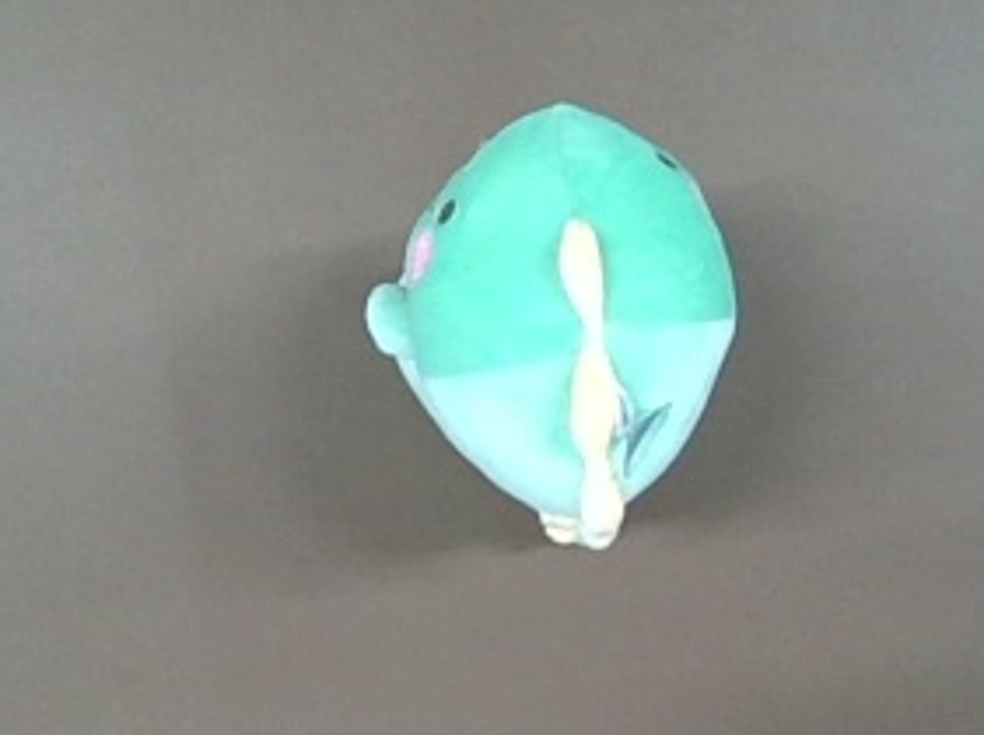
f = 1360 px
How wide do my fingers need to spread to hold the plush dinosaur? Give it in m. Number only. 0.106
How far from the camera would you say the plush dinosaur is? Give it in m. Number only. 0.396
